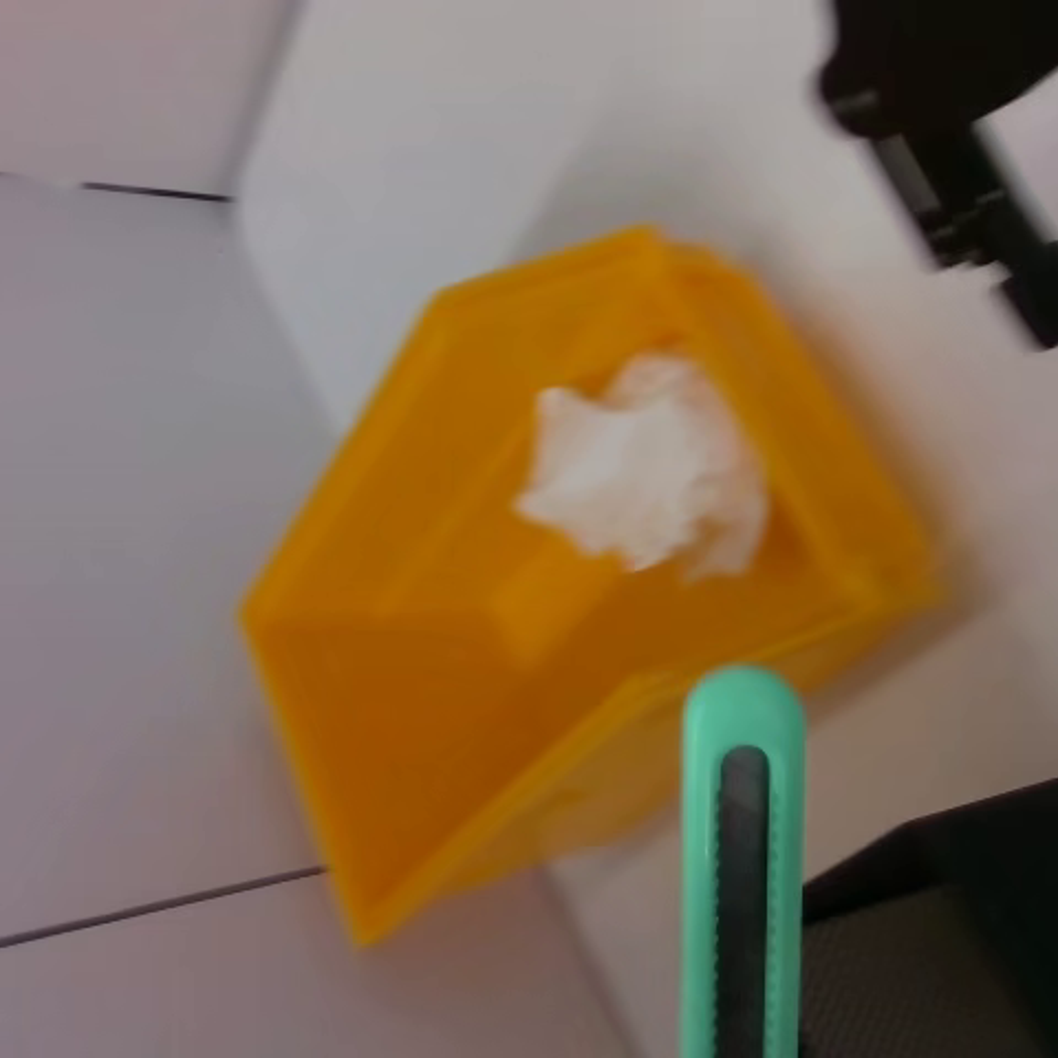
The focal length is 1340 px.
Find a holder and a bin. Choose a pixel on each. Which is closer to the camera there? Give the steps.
Holder: pixel (1008, 929), depth ≈ 27.9 cm
Bin: pixel (446, 728), depth ≈ 52.8 cm
Compare the depths: 27.9 < 52.8
Closer: holder
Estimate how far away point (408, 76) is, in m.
0.62
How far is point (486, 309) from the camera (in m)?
0.40
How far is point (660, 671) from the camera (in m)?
0.35
